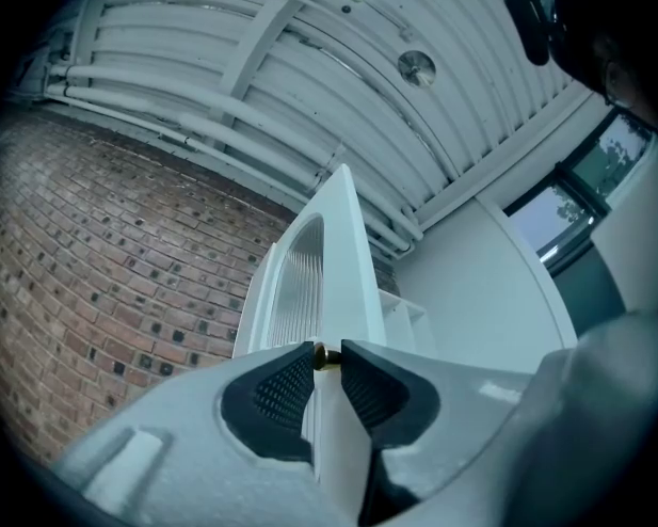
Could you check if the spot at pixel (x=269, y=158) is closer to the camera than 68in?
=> yes
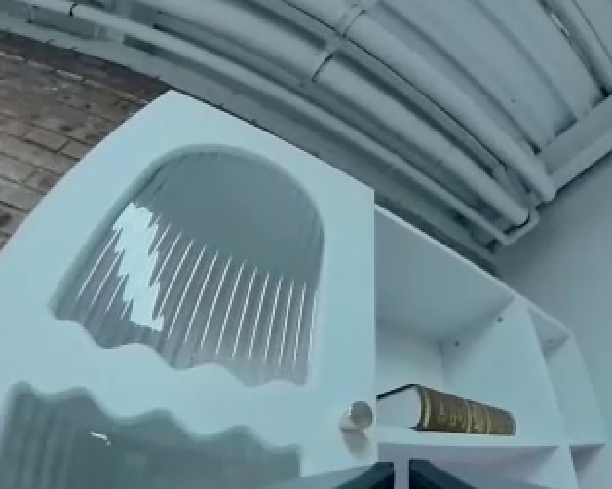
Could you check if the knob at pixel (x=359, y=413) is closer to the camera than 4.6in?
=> no
